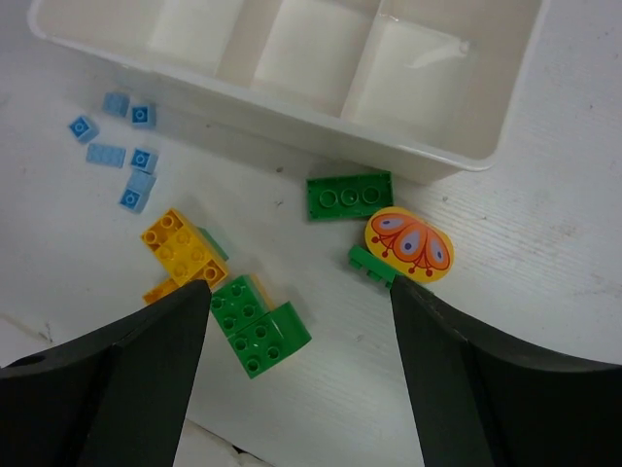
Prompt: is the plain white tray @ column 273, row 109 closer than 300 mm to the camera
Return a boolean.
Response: True

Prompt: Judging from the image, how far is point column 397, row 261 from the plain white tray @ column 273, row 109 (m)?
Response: It comes to 0.127 m.

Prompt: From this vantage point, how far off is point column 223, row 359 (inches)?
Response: About 11.6 in.

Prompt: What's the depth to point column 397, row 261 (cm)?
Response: Somewhere near 25.9 cm.

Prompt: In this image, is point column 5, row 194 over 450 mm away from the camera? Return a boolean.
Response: False

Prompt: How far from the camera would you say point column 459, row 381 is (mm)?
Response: 80 mm, roughly.

